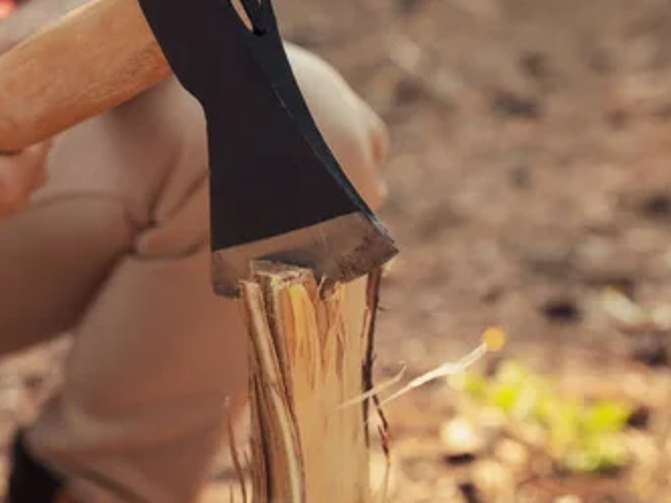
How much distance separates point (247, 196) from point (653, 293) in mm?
2315

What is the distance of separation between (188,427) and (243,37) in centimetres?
89

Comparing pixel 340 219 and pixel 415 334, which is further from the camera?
pixel 415 334

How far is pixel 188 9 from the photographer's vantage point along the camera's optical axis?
1.35 m

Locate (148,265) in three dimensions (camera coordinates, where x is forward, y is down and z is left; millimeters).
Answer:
(2015, 20, 263)

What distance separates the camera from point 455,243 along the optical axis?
387 centimetres

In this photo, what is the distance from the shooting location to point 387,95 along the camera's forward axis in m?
4.79

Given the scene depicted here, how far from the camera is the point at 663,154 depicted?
428 centimetres

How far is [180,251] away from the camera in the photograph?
200 centimetres

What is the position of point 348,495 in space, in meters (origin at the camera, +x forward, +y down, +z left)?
(1.49, 0.25, -0.01)

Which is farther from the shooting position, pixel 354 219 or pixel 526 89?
pixel 526 89

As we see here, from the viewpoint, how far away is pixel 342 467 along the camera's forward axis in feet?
4.85

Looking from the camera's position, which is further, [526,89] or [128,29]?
[526,89]

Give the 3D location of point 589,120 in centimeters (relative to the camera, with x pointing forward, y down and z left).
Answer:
(454, -41, -79)

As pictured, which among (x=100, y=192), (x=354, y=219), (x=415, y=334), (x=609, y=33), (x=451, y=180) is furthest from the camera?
(x=609, y=33)

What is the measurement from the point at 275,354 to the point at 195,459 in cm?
77

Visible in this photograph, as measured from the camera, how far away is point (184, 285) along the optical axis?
78.7 inches

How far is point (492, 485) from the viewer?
9.14 feet

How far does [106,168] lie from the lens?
2.02 metres

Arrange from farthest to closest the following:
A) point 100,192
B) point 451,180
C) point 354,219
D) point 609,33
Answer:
point 609,33 > point 451,180 > point 100,192 > point 354,219

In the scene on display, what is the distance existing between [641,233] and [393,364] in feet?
3.04

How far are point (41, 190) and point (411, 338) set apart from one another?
4.99 feet

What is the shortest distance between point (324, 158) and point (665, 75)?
3.59 m
